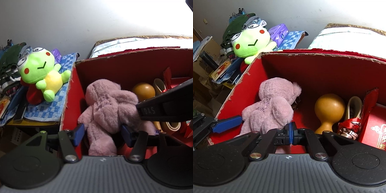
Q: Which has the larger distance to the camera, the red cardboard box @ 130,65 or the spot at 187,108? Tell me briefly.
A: Farther: the red cardboard box @ 130,65
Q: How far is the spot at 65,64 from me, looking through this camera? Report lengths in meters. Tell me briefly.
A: About 0.524 metres.
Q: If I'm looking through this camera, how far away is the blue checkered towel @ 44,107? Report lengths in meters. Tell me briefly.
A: Its depth is about 0.369 metres.
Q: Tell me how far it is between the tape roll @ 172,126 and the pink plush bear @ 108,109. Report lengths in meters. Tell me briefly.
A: I'd say 0.141 metres.
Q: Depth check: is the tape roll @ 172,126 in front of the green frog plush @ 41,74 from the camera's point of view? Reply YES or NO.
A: YES
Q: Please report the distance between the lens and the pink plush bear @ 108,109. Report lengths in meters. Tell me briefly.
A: About 0.158 metres from the camera.
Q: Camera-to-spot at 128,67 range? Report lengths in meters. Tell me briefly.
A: It's about 0.219 metres away.
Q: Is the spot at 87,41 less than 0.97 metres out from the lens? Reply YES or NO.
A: YES
